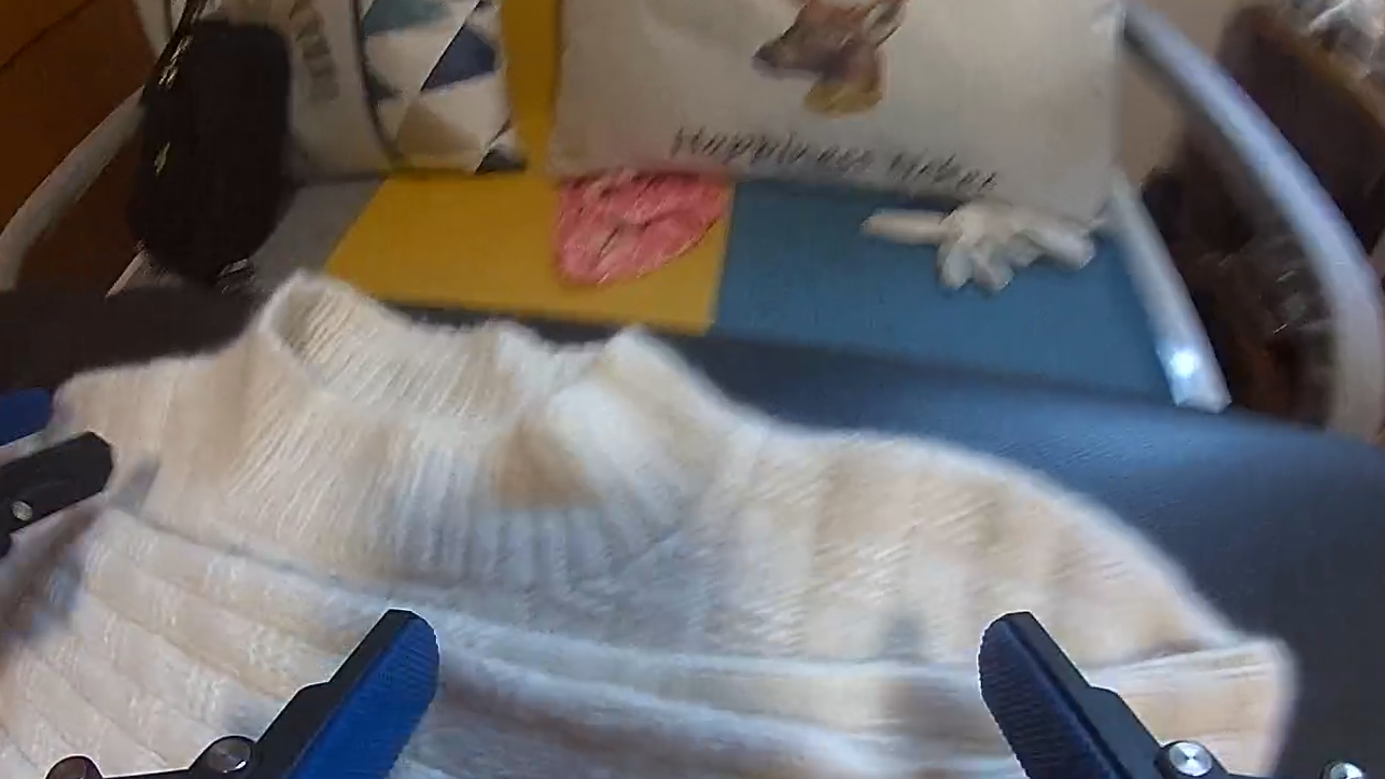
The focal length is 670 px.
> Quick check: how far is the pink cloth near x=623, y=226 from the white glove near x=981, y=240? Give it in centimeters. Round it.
~29 cm
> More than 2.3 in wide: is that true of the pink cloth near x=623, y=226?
yes
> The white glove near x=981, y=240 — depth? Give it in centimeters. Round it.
~50 cm
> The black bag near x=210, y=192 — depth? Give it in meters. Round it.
~0.48 m
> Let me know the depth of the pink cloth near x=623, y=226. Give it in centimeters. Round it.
~52 cm
